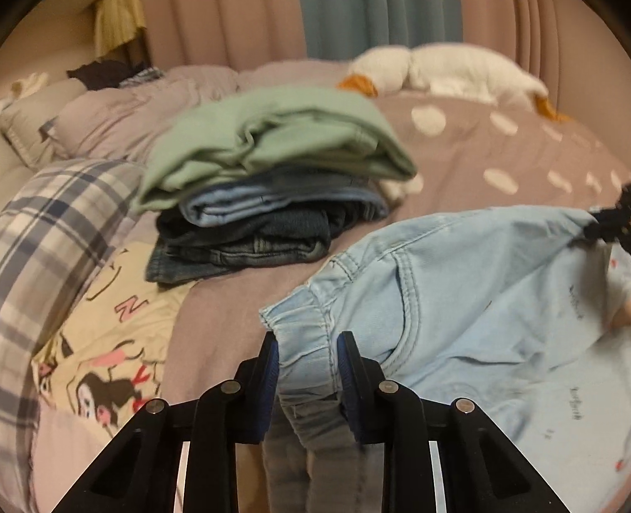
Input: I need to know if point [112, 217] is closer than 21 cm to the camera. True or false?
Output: false
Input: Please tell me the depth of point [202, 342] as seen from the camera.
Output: Roughly 18.8 cm.
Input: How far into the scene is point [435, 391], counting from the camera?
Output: Around 14.3 cm.
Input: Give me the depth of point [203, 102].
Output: About 60.5 cm from the camera.
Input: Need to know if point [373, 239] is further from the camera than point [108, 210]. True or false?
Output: false
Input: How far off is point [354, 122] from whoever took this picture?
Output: 18.9 cm.
